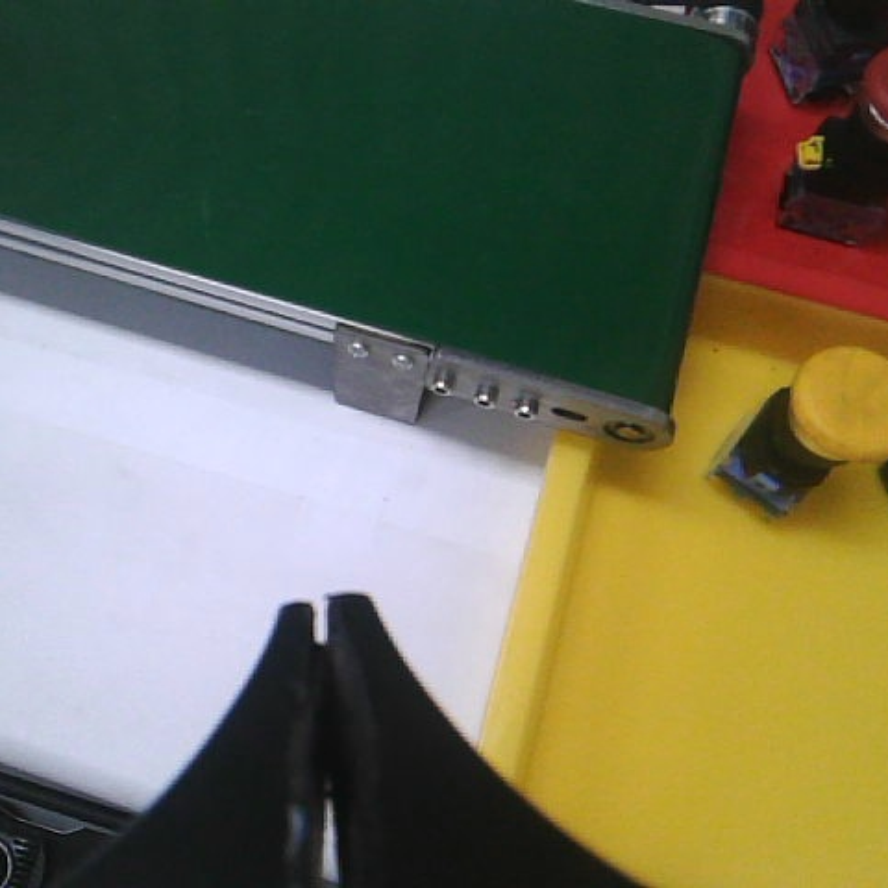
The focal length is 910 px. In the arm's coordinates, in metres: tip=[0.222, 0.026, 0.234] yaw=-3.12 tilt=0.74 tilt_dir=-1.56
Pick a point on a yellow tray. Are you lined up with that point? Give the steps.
Yellow tray: pixel (703, 707)
Where the gripper would land if lowered vertically: (332, 747)
Gap right in the image ≈ 0.131 m
Gap up in the image ≈ 0.011 m
Image right, in the arm's axes = (cos(yaw), sin(yaw)) = (cos(-3.12), sin(-3.12)) = (-1.000, -0.022)
Image up, in the arm's axes = (-sin(yaw), cos(yaw)) = (0.022, -1.000)
Move = gap right × image right + gap up × image up = 0.131 × (-1.000, -0.022) + 0.011 × (0.022, -1.000) = (-0.131, -0.014) m
New position = tip + move = (0.222, 0.026) + (-0.131, -0.014) = (0.091, 0.012) m
Length of the move = √((-0.131)² + (-0.014)²) = 0.132 m
Lined up (within 0.02 m)? 0.132 ≥ 0.02, so no
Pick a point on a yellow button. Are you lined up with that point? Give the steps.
Yellow button: pixel (851, 407)
Where the gripper would land if lowered vertically: (332, 747)
Gap right in the image ≈ 0.161 m
Gap up in the image ≈ 0.093 m
Image right, in the arm's axes = (cos(yaw), sin(yaw)) = (cos(-3.12), sin(-3.12)) = (-1.000, -0.022)
Image up, in the arm's axes = (-sin(yaw), cos(yaw)) = (0.022, -1.000)
Move = gap right × image right + gap up × image up = 0.161 × (-1.000, -0.022) + 0.093 × (0.022, -1.000) = (-0.159, -0.097) m
New position = tip + move = (0.222, 0.026) + (-0.159, -0.097) = (0.063, -0.071) m
Length of the move = √((-0.159)² + (-0.097)²) = 0.186 m
Lined up (within 0.02 m)? 0.186 ≥ 0.02, so no
